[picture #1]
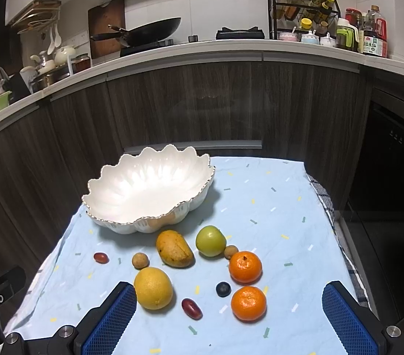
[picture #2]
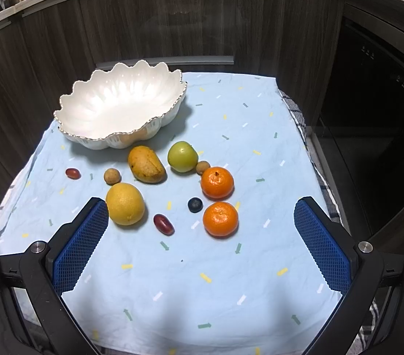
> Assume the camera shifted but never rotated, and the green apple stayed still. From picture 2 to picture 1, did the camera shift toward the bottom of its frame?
no
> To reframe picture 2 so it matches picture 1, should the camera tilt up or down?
up
